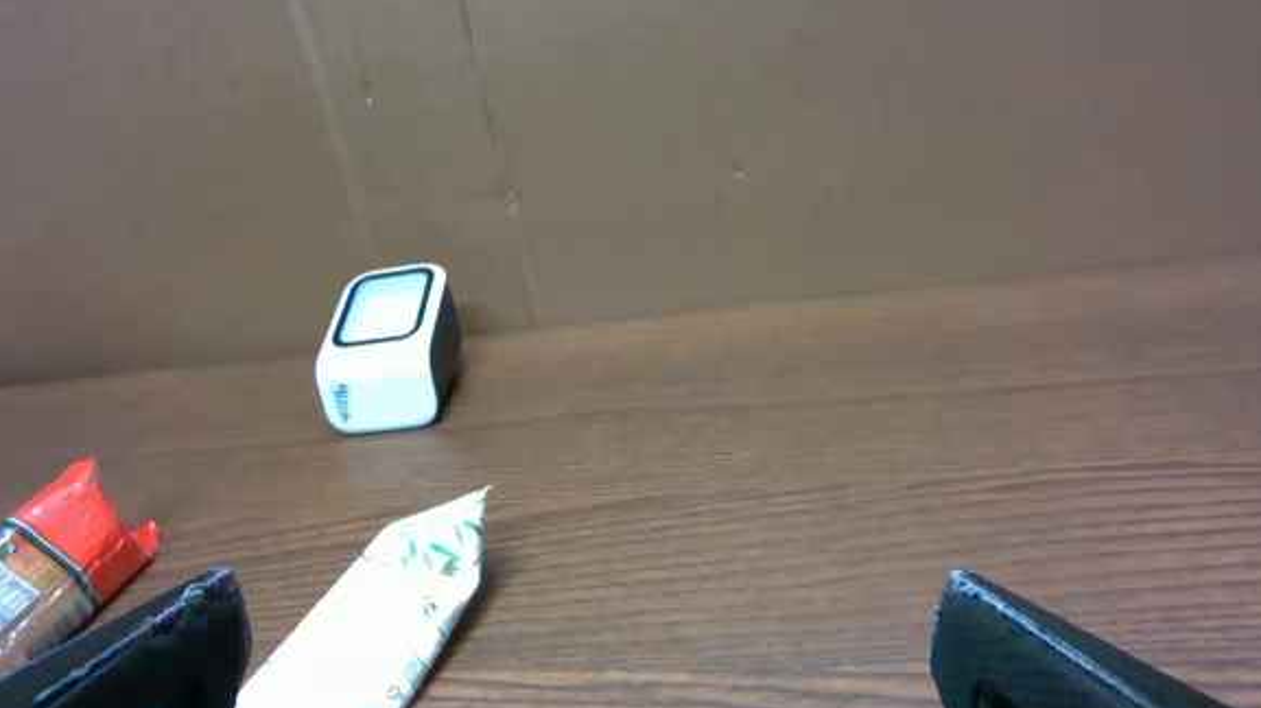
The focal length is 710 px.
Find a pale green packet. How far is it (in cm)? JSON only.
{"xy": [326, 693], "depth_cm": 27.9}
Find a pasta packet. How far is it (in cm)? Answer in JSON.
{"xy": [20, 588], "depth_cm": 36.2}
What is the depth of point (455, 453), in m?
0.485
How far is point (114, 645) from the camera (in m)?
0.070
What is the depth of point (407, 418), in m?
0.523
